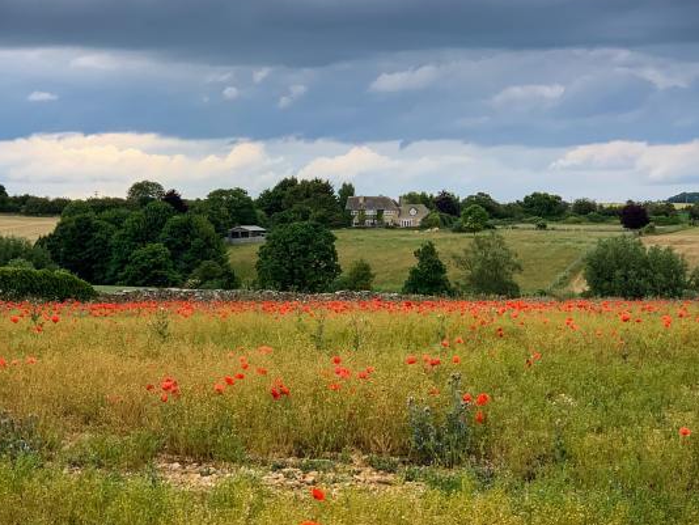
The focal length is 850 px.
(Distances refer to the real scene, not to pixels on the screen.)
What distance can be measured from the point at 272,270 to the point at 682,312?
52431 millimetres

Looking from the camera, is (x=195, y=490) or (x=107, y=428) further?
(x=107, y=428)

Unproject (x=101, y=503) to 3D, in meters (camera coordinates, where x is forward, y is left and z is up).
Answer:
(6.37, 1.89, -1.83)

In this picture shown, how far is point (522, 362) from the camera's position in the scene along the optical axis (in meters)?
12.7

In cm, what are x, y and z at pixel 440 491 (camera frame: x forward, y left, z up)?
(717, -75, -191)

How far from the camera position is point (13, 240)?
64.3 m

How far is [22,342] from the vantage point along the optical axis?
13.4m

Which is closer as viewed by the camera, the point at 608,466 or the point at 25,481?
the point at 25,481

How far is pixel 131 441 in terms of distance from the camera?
859cm

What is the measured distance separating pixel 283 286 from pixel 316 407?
197ft

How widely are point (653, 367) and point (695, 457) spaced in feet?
14.4

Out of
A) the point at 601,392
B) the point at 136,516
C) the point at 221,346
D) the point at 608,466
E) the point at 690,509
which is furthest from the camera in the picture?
the point at 221,346

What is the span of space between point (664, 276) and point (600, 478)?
142 ft

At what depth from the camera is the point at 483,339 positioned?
14.8 metres

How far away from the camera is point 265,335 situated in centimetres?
1481

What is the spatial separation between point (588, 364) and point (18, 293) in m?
18.5

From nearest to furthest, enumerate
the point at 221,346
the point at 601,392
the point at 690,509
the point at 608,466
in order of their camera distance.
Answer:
the point at 690,509, the point at 608,466, the point at 601,392, the point at 221,346

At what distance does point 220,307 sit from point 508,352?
7826 mm

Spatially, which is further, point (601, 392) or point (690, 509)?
point (601, 392)

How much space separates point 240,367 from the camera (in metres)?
11.4

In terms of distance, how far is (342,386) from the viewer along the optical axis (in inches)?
403

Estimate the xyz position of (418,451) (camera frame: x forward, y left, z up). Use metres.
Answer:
(9.10, -0.71, -2.00)

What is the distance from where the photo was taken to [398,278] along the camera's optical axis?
76.6 meters
